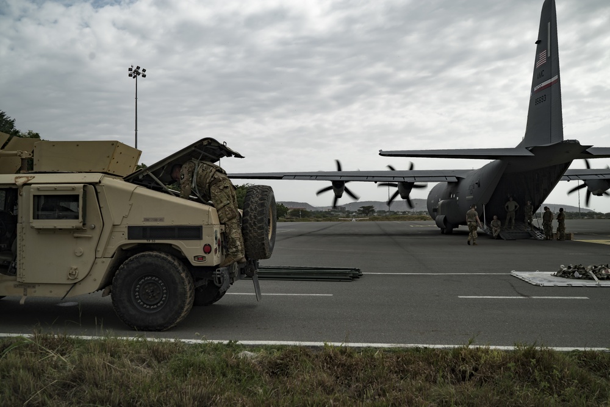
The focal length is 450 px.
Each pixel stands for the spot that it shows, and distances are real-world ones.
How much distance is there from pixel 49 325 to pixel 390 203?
25.8 meters

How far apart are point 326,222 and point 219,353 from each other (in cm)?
6294

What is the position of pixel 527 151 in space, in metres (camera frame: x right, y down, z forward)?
(9.93, -2.33, 20.14)

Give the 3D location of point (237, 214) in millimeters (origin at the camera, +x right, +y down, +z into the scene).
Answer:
(-954, 151, 6383)

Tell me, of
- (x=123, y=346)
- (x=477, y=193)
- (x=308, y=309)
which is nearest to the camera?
(x=123, y=346)

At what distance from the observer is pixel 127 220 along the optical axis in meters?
6.05

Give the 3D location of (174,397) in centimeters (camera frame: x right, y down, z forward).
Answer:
(-104, 154, 358)

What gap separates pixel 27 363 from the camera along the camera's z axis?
4227 millimetres

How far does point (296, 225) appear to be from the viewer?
170 ft

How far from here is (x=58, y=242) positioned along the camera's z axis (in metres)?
6.08

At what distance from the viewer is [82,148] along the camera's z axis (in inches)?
257

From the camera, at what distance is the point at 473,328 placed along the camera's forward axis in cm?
618

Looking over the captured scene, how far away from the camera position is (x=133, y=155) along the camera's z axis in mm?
7121

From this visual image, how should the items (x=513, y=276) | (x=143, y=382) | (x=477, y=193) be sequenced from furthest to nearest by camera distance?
(x=477, y=193) → (x=513, y=276) → (x=143, y=382)

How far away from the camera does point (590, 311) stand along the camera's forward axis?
707cm

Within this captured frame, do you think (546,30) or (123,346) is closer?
(123,346)

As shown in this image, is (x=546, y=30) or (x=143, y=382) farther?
(x=546, y=30)

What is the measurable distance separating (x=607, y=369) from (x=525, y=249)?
1491cm

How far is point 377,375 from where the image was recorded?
4.13 metres

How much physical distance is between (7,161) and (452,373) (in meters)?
6.96

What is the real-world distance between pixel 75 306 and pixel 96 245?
234 centimetres

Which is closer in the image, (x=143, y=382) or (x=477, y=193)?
(x=143, y=382)

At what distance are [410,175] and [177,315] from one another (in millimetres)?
24371
